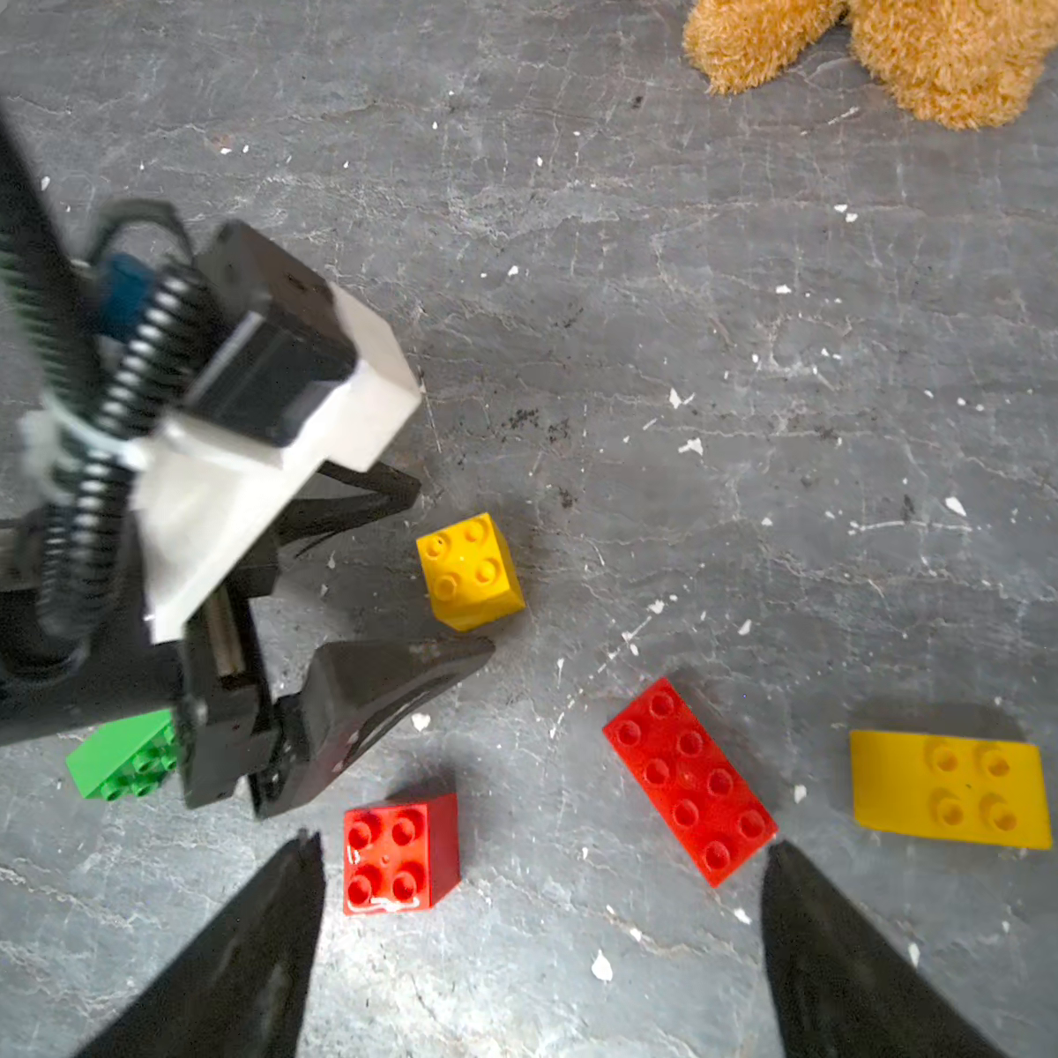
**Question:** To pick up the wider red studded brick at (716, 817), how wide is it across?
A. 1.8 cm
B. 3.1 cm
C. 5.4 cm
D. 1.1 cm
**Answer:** B

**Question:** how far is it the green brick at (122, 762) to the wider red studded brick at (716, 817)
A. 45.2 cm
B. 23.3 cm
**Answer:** B

